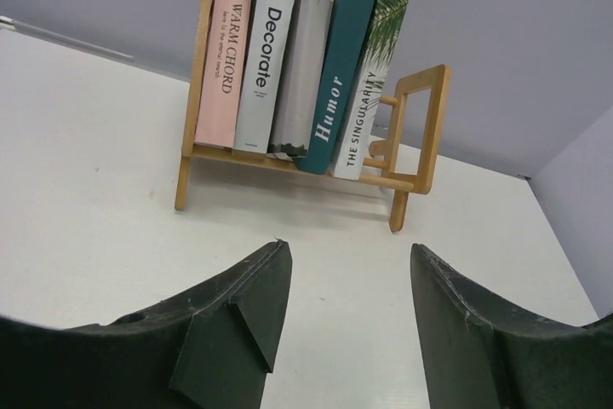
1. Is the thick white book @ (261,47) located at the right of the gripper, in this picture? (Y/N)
N
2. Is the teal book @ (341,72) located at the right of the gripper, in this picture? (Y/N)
N
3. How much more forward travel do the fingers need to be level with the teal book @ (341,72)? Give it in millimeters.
I'd say 329 mm.
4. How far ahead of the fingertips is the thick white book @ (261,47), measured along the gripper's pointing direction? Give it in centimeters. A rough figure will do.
Close to 32 cm.
